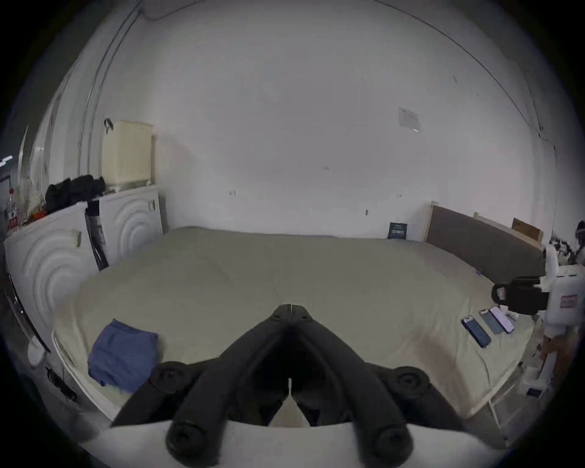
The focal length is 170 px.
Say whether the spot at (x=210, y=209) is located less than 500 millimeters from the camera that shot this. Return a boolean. false
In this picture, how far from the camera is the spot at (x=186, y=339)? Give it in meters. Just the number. 0.327
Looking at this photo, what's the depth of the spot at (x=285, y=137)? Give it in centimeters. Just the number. 103.0
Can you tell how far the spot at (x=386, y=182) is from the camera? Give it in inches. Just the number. 44.3
